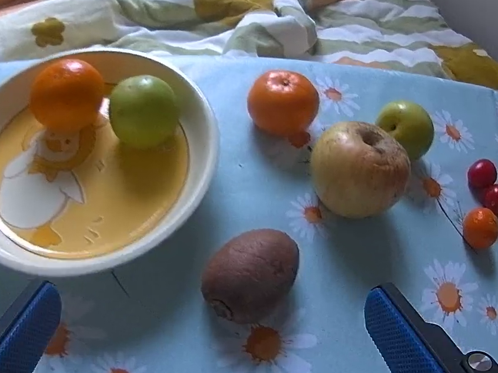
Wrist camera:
If a robot sorting these two by position mixed up its rule and ordered them right-to-left instead of left-to-right, which comes first, the brown kiwi or the green fruit at (x=143, y=102)?
1. the brown kiwi
2. the green fruit
1
Moving from the green fruit at (x=143, y=102) to the brown kiwi, does the horizontal pixel coordinate increase?
1. no
2. yes
2
